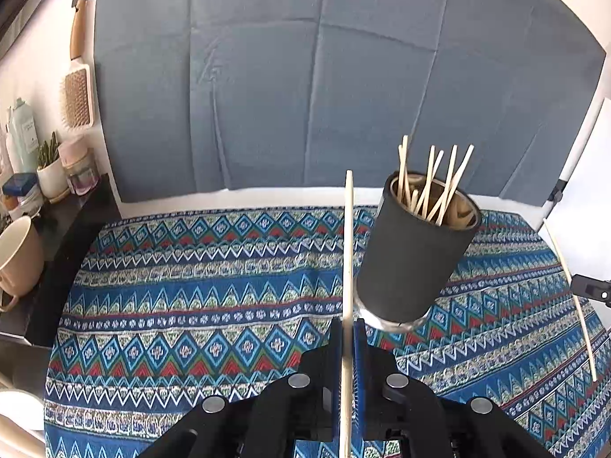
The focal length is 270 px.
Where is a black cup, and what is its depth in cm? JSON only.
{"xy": [411, 256], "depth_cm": 25.5}
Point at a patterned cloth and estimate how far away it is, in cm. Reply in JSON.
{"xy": [184, 308], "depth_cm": 29.6}
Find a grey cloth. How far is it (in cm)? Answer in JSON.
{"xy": [233, 80], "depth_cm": 32.8}
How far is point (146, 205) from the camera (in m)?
0.43
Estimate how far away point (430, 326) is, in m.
0.35
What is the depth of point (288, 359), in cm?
28.1
